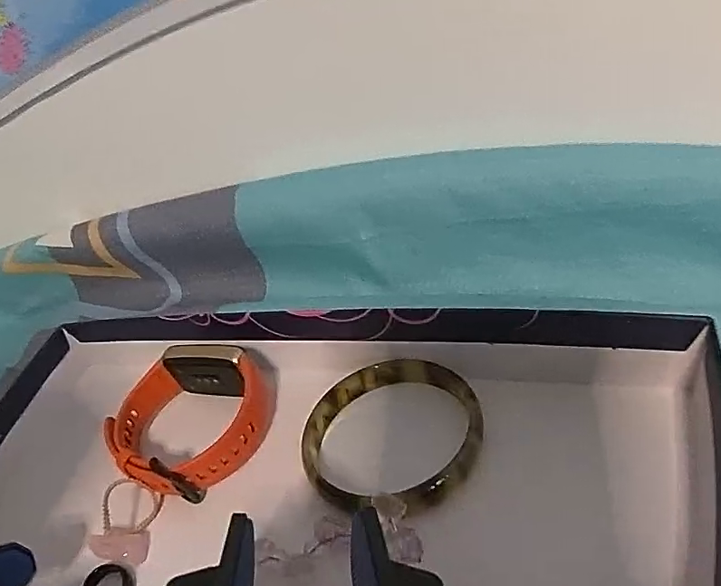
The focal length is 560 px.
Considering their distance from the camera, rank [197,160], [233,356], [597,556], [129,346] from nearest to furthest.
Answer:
[597,556], [233,356], [129,346], [197,160]

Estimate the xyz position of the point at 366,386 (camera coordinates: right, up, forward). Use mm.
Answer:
(2, -34, 202)

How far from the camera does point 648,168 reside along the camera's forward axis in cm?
20.5

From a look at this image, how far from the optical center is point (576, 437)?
0.162m

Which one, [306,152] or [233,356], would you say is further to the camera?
[306,152]

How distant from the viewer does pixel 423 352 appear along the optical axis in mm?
194

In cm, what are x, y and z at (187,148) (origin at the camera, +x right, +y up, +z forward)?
(-9.3, 8.3, 29.0)

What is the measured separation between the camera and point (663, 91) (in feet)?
0.641

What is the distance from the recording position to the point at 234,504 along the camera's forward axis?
18.0 cm

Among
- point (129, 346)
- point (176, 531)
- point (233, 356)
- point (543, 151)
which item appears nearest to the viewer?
point (176, 531)

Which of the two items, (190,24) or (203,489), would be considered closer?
(203,489)

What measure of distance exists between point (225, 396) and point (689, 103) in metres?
0.232

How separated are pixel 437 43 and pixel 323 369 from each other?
145mm

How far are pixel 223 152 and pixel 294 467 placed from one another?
0.178 meters

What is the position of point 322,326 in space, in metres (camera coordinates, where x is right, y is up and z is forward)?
(-0.014, -0.012, 0.205)

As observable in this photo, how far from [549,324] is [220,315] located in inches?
5.06

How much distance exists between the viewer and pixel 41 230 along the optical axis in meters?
0.373

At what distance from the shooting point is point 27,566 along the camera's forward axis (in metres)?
0.148

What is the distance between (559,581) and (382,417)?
86 millimetres

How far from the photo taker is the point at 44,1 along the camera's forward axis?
0.795 feet

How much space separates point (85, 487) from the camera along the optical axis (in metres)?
0.207

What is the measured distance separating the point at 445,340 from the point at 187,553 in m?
0.116

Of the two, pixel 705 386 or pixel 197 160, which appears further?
pixel 197 160
